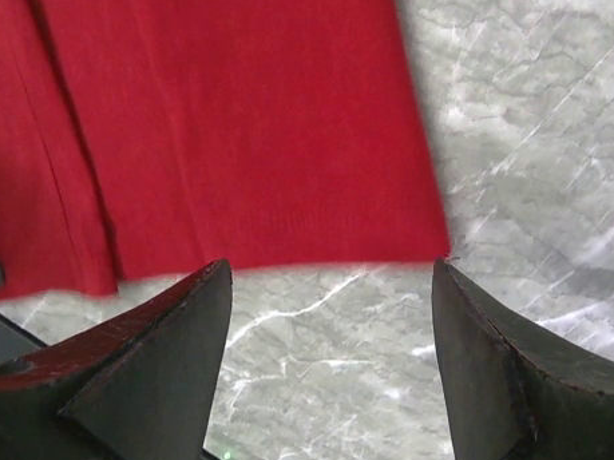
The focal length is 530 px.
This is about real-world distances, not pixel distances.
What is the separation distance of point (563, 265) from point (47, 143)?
0.245 m

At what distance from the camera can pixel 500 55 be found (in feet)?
0.574

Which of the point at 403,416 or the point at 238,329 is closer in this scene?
the point at 403,416

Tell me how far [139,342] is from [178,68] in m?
0.161

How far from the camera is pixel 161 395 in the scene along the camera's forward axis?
0.322 feet

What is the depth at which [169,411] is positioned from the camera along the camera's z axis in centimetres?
10.2

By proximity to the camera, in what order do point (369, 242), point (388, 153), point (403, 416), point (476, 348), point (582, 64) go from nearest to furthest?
point (476, 348) → point (582, 64) → point (388, 153) → point (369, 242) → point (403, 416)

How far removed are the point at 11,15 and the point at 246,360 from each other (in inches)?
7.91

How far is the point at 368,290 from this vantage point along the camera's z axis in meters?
0.233

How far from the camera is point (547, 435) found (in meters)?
0.060

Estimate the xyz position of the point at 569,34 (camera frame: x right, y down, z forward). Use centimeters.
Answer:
(8.6, -6.5, 16.4)

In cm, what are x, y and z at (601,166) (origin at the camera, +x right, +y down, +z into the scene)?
(10.3, -2.2, 17.5)

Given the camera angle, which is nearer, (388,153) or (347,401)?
(388,153)

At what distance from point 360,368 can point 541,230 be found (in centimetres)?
10.8

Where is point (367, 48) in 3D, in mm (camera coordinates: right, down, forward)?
(22, -66, 187)

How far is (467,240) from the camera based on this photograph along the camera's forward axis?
0.205 meters

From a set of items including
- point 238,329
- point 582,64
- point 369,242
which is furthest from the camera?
point 238,329

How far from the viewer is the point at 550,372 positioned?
0.071 m

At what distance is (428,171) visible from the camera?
0.644 ft

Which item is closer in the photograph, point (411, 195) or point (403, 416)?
point (411, 195)

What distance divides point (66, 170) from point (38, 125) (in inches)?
1.07

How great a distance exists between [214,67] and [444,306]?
0.143m

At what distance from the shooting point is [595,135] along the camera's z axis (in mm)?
172
